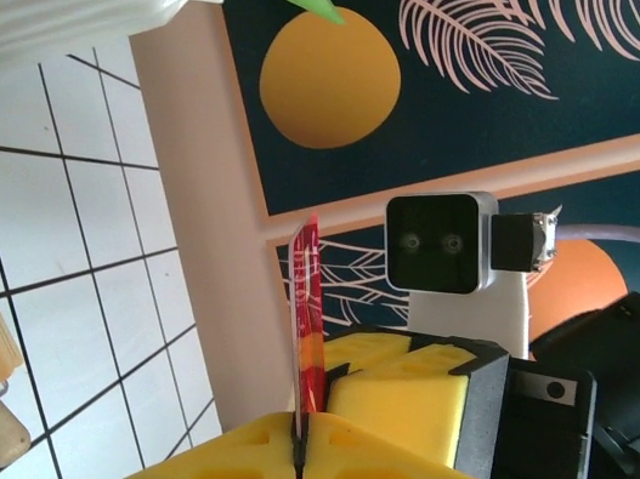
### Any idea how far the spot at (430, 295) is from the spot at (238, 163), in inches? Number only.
18.6

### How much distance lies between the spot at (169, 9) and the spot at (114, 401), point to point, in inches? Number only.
12.2

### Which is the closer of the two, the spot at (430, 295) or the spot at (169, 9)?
spot at (430, 295)

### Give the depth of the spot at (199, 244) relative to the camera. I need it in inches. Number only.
25.4

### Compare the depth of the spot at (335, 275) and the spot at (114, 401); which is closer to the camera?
spot at (114, 401)

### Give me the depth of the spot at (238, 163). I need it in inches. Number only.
25.1

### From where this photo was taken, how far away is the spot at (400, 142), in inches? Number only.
24.6

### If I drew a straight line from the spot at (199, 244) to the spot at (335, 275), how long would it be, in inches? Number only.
7.4

